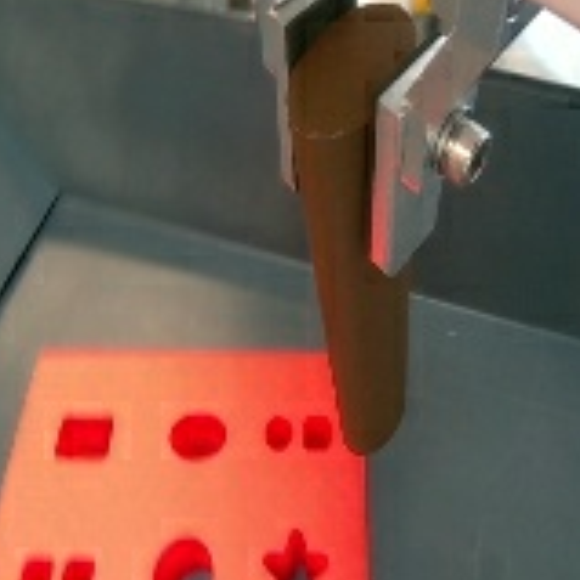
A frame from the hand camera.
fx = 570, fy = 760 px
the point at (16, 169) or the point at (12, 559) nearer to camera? The point at (12, 559)
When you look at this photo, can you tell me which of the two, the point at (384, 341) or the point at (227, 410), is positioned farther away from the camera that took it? The point at (227, 410)
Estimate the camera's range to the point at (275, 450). 37.9 centimetres
